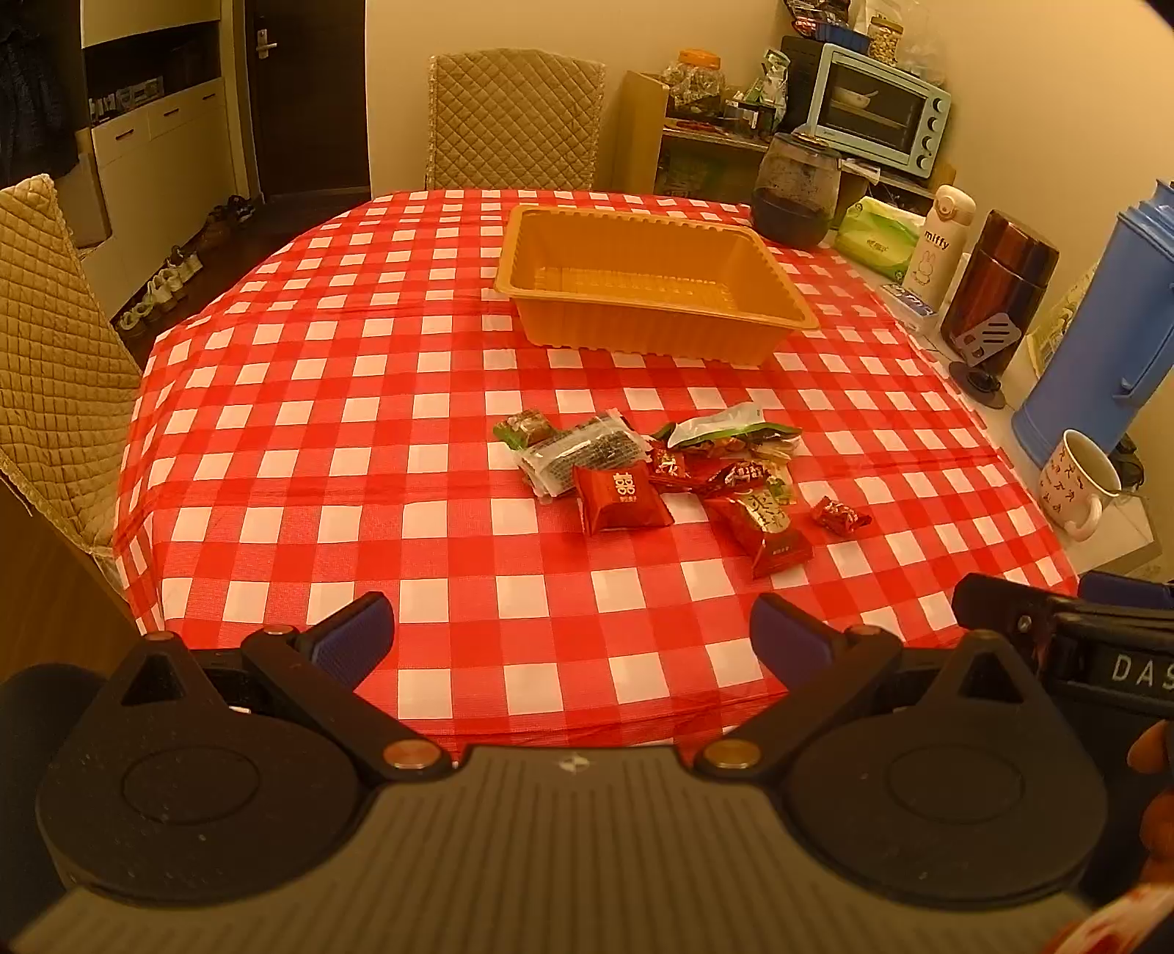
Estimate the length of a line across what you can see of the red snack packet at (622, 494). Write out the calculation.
Actual span: about 3.5 cm
Opposite edges: (620, 469), (626, 527)
Span in pixels = sqrt((626 - 620)^2 + (527 - 469)^2) = 58 px
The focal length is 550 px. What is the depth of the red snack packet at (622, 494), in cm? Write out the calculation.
Distance from the camera = focal length * actual span / span in pixels = 550 * 3.5 / 58 = 33.2 cm
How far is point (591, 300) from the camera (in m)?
0.403
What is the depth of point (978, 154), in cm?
98.7
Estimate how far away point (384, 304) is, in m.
0.496
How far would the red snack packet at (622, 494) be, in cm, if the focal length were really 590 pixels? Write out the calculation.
Distance from the camera = focal length * actual span / span in pixels = 590 * 3.5 / 58 = 35.6 cm
